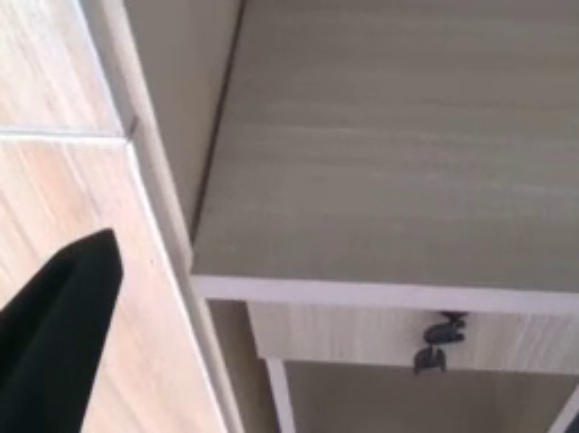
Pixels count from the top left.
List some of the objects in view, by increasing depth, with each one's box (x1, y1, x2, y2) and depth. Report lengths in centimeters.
small key: [424, 313, 466, 345]; 50.3 cm
small key: [412, 345, 446, 374]; 51.7 cm

